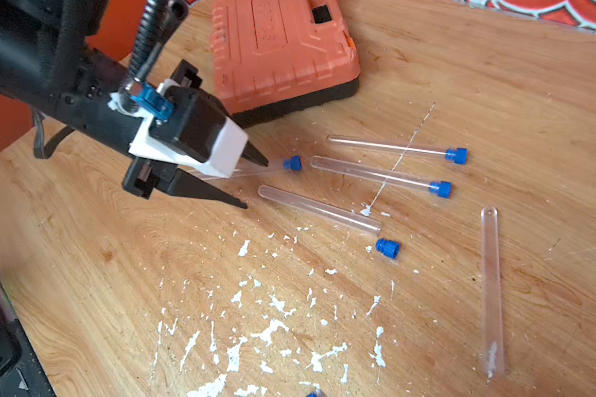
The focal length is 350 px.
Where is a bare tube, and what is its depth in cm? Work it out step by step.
Position in the image: (491, 286)
Opposite edges: (489, 208), (495, 373)
Size in pixels = √((495 - 489)² + (373 - 208)²) = 165 px
Physical size ≈ 14.9 cm
Distance = focal length · physical size / size in pixels = 350 · 14.9 / 165 = 31.6 cm
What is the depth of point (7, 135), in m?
0.612
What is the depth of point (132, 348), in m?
0.356
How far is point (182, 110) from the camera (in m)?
0.217
